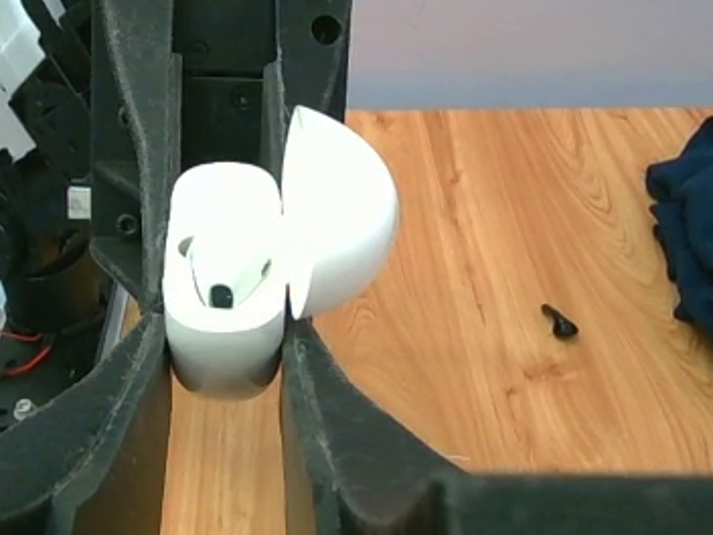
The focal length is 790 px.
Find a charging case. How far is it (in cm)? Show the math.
Position in the image: (329, 217)
Edge pixels: (168, 334), (365, 144)
Size in pixels = sqrt((365 - 168)^2 + (334 - 144)^2) = 274 px
Actual size: about 4.5 cm
Distance from the camera = focal length * actual size / size in pixels = 790 * 4.5 / 274 = 13.0 cm
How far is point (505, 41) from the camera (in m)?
0.743
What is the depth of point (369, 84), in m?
0.775
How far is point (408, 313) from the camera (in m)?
0.553
